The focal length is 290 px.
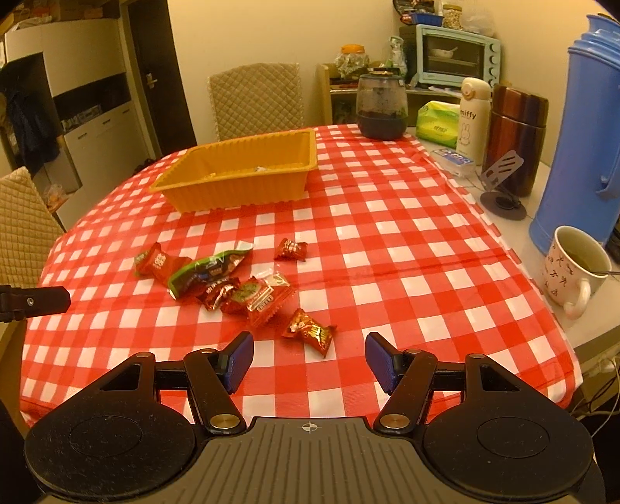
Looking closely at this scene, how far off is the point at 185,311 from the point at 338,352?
17.3 cm

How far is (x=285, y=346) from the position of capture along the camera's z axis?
0.852ft

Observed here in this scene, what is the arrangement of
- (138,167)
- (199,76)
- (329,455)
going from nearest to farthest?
(329,455), (199,76), (138,167)

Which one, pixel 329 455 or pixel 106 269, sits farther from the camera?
pixel 106 269

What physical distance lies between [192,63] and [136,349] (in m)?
1.556

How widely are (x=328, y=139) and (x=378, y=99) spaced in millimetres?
155

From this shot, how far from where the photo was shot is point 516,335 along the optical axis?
0.232m

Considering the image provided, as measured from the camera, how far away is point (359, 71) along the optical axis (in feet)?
3.639

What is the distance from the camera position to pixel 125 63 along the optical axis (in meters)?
2.074

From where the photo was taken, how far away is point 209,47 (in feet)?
3.685

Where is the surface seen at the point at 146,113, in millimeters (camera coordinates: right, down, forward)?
(-1860, -1758, 2579)

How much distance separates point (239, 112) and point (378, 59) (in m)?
0.776

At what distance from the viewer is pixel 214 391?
0.069 m

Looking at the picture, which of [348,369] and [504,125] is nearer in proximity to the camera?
[348,369]

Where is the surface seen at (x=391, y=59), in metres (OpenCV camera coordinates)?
(0.416, -1.060, 1.149)

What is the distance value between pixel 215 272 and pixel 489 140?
0.518 m

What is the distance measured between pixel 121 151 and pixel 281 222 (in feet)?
9.492

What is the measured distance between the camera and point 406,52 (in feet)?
3.459

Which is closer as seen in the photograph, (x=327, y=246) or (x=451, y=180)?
(x=327, y=246)

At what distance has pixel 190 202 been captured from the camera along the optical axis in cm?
44.0

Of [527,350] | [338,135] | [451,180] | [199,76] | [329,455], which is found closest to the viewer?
[329,455]

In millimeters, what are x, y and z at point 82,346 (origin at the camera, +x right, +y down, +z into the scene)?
(-282, 98, 269)

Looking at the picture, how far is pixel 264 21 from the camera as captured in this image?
1.058 meters
